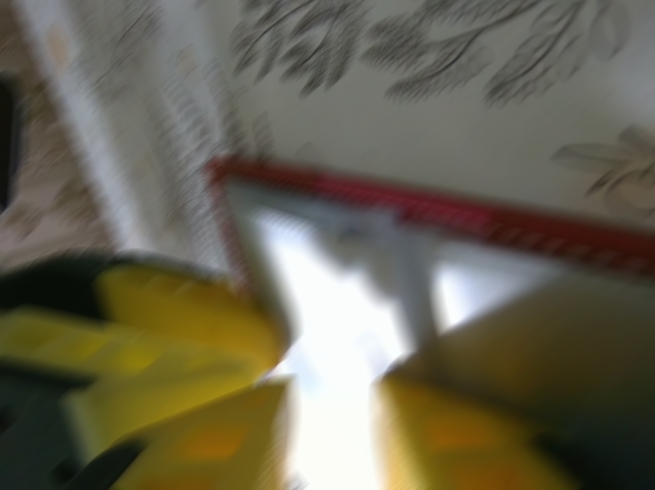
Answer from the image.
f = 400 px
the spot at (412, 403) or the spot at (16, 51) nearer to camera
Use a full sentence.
Of the spot at (412, 403) and the spot at (16, 51), the shallower in depth is the spot at (412, 403).
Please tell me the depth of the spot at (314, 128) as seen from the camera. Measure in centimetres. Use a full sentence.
Looking through the camera, the spot at (314, 128) is about 8.9 cm away.
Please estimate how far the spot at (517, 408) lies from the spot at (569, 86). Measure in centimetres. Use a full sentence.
The vector from the spot at (517, 408) to the spot at (569, 86) has a length of 5.3 cm.
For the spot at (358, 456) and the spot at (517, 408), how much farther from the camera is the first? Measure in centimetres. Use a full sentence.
In this image, the spot at (358, 456) is behind the spot at (517, 408) by roughly 5.7 cm.
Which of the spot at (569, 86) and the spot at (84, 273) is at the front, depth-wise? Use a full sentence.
Of the spot at (569, 86) and the spot at (84, 273), the one in front from the camera's view is the spot at (569, 86).
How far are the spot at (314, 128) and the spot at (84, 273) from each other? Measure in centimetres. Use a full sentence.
The spot at (314, 128) and the spot at (84, 273) sit about 9.3 cm from each other.
